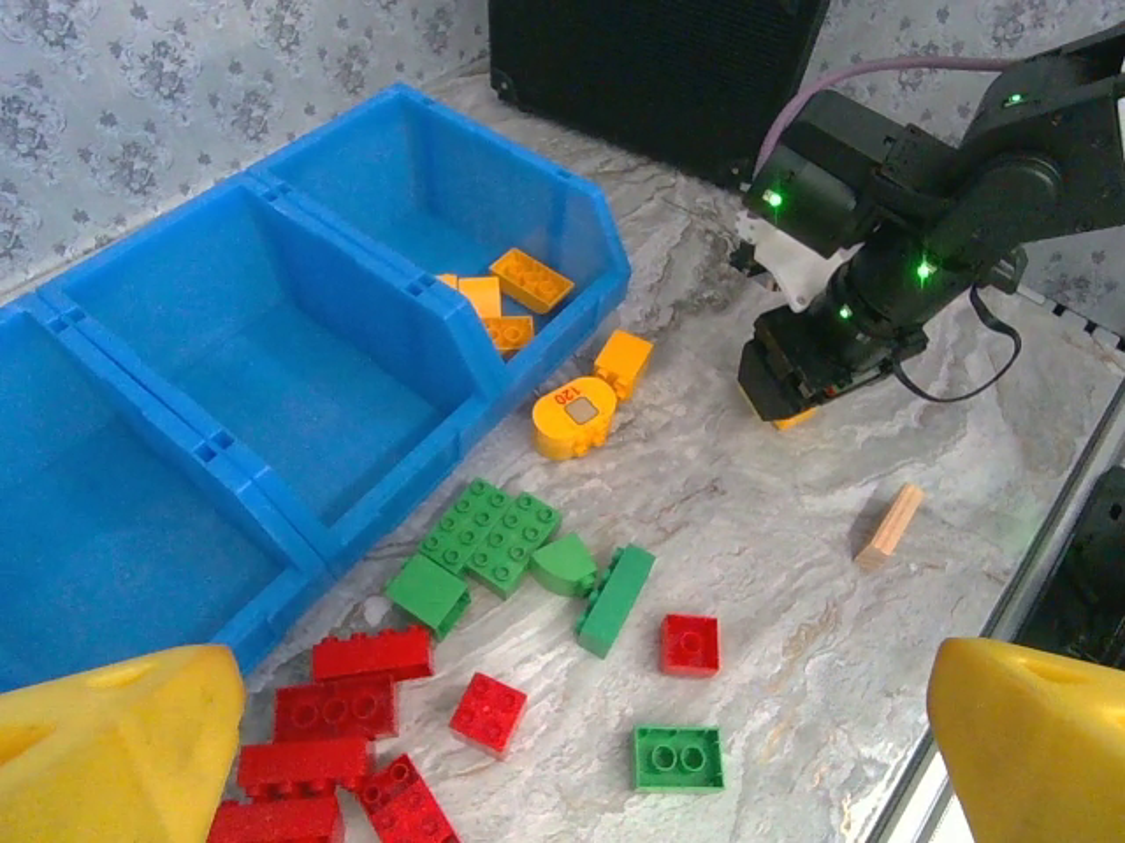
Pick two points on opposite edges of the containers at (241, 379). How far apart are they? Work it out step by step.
Real size ≈ 25.0 cm
Endpoints: (111, 248), (390, 528)
Size in pixels = √((390 − 111)² + (528 − 248)²) = 395 px
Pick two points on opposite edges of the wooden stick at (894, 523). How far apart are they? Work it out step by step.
Real size ≈ 6.5 cm
Endpoints: (866, 567), (918, 488)
Size in pixels = √((918 − 866)² + (567 − 488)²) = 95 px
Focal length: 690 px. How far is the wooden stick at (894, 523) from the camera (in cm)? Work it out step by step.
Distance from the camera = focal length × real size / size in pixels = 690 × 6.5 / 95 = 47.2 cm
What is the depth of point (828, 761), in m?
0.397
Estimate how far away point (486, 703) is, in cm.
36.7
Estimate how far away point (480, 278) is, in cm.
58.3
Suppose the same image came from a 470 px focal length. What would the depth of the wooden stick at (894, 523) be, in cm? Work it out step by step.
Distance from the camera = focal length × real size / size in pixels = 470 × 6.5 / 95 = 32.2 cm
